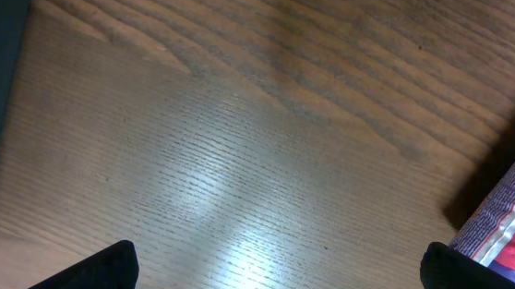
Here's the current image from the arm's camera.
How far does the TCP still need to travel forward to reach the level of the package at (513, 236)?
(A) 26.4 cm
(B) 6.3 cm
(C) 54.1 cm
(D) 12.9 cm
B

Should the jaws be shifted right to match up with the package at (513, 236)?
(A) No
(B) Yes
B

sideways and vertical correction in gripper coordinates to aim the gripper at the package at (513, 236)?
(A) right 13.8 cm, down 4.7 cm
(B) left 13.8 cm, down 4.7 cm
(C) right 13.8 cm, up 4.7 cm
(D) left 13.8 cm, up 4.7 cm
A

